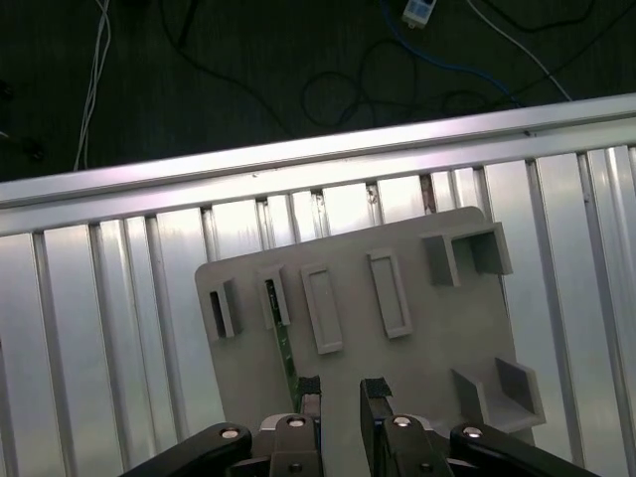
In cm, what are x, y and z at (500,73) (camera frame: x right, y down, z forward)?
(53.1, -49.5, 113.2)

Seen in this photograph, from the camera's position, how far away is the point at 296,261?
10.63 inches

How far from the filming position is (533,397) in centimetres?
23.7

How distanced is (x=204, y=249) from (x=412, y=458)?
0.22m

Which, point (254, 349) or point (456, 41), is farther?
point (456, 41)

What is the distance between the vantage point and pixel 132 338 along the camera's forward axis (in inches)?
10.78

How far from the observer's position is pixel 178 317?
0.903 ft

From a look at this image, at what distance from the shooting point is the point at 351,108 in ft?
3.65

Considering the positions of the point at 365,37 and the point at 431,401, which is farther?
the point at 365,37

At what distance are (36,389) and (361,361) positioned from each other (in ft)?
0.74

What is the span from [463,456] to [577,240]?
242 millimetres

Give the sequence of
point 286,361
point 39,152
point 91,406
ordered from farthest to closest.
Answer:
point 39,152, point 91,406, point 286,361

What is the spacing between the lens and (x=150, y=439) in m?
0.27

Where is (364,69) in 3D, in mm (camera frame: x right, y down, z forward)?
(132, -498, 1117)

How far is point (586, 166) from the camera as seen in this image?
0.29 m

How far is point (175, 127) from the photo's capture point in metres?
1.09

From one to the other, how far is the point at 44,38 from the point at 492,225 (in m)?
1.35

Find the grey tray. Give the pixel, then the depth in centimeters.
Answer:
[437,329], 27.3 centimeters
